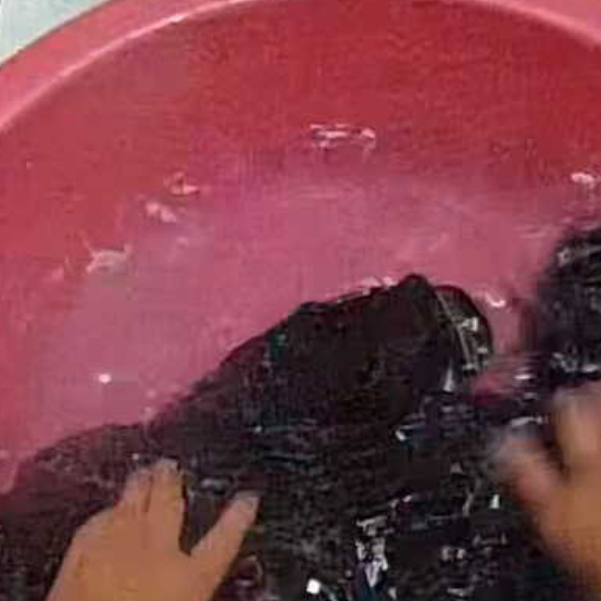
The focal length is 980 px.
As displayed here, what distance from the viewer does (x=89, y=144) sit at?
1.787 feet

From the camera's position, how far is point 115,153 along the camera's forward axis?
552 mm

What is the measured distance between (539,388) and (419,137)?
0.161m

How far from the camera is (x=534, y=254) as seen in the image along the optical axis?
57.7 cm

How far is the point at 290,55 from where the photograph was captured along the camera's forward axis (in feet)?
1.859

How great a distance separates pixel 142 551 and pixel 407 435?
0.159 m

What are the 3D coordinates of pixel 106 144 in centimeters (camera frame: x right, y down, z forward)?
(-10.4, -8.2, 54.9)

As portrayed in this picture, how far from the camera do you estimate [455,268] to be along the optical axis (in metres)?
0.589

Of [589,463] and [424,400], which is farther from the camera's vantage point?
[424,400]

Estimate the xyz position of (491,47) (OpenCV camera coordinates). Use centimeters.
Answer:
(10.5, -13.7, 56.1)

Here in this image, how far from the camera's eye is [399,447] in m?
0.533

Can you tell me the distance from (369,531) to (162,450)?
4.85 inches

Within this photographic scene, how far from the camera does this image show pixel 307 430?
547 mm

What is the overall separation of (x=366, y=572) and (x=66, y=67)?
0.306 metres

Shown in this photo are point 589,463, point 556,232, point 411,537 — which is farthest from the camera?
point 556,232

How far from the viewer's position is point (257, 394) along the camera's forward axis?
21.93 inches

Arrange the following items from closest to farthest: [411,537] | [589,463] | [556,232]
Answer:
1. [589,463]
2. [411,537]
3. [556,232]

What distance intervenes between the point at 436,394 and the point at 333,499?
82 millimetres

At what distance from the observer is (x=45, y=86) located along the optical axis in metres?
0.527

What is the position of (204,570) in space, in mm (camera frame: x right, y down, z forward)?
(-48, 134, 475)

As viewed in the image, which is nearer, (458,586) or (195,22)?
(458,586)

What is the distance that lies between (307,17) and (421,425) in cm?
23.1
